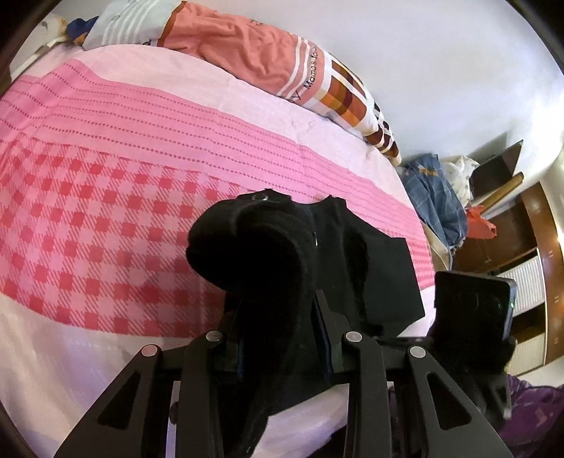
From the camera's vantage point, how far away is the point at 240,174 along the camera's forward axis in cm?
25.0

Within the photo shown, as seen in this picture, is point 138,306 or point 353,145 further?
point 353,145

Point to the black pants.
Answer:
(268, 254)

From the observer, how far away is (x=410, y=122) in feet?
2.365

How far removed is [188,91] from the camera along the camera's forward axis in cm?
24.3

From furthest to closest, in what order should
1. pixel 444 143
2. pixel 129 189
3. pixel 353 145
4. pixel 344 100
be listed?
pixel 444 143 > pixel 353 145 > pixel 344 100 > pixel 129 189

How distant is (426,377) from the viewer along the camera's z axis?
4.9 cm

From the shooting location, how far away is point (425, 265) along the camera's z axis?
60.1 centimetres

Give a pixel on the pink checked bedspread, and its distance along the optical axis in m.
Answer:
(106, 197), 0.142 m

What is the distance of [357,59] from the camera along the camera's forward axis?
17.35 inches

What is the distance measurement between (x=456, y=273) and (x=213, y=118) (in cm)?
34.2

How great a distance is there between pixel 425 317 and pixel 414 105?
2.535 ft

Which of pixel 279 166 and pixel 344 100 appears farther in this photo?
pixel 344 100

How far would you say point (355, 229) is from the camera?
320mm

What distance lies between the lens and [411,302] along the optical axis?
370 mm

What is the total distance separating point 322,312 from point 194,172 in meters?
0.191

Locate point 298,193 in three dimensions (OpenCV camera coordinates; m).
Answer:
(0.023, -0.065, 0.307)

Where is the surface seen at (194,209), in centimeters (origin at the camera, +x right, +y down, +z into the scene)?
(-8.5, -2.9, 19.6)

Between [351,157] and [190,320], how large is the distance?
1.628 feet
